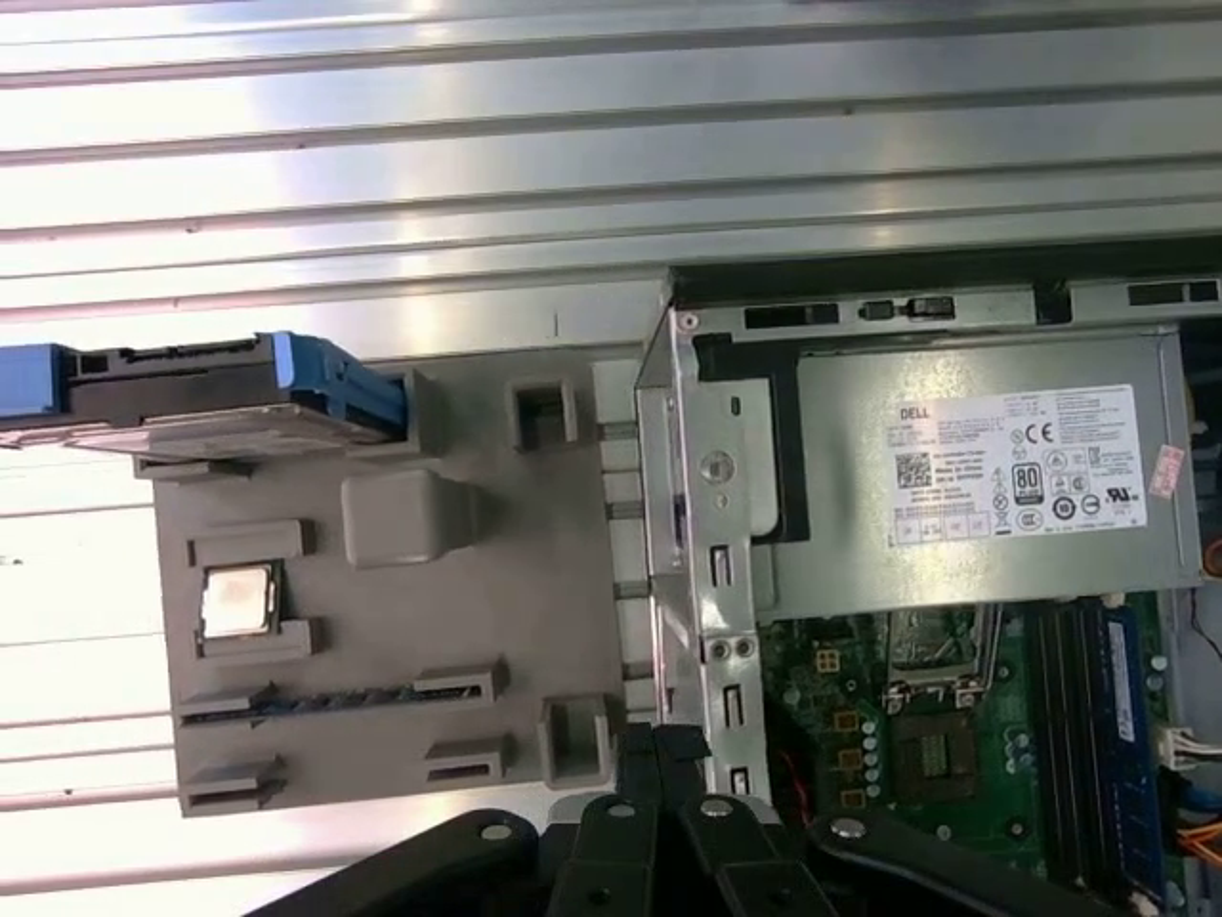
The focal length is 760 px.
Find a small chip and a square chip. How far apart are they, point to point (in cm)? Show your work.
Small chip: at (846, 721), depth: about 35.6 cm
Square chip: at (936, 768), depth: about 35.7 cm
Difference in the image plane: about 4.9 cm
Depth difference = 35.7 - 35.6 = 0.1 cm
Total distance = sqrt(difference in the image plane^2 + depth difference^2) = sqrt(4.9^2 + 0.1^2) = 4.9 cm
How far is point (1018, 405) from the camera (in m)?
0.223
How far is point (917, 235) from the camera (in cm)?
38.7
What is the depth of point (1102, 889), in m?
0.351
